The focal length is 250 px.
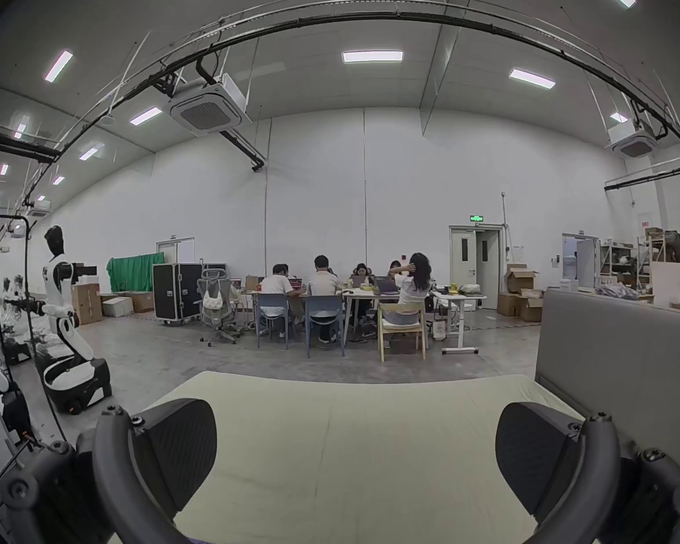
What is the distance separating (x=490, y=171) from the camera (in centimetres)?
542.7

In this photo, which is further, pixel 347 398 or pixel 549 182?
pixel 549 182

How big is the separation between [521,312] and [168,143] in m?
11.137

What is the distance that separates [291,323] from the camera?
395.3 cm

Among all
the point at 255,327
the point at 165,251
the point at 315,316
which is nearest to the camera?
the point at 315,316

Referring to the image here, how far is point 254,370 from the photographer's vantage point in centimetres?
255.5

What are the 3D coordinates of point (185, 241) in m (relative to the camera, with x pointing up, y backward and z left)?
(0.932, -6.585, 4.642)

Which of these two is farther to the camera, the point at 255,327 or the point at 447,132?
the point at 447,132

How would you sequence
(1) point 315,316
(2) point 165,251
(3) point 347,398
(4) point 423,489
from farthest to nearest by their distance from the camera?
1. (2) point 165,251
2. (1) point 315,316
3. (3) point 347,398
4. (4) point 423,489

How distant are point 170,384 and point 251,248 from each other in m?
4.649

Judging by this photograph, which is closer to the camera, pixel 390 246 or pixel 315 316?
pixel 315 316

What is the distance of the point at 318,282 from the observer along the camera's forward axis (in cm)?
314.9

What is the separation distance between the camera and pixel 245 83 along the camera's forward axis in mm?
4424

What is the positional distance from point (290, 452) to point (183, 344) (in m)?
3.549

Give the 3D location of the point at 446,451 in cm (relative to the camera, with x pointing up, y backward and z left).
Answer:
(-61.2, -65.3, -35.4)

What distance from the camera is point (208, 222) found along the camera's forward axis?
21.149ft

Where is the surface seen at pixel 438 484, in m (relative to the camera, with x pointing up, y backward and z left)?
(-0.614, -0.509, -0.273)

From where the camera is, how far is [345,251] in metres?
5.969

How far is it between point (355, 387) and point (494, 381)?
2.526ft

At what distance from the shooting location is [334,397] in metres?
1.112

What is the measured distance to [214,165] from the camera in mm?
6387

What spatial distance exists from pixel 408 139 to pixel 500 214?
306.8 centimetres

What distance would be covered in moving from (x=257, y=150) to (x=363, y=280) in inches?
166.96
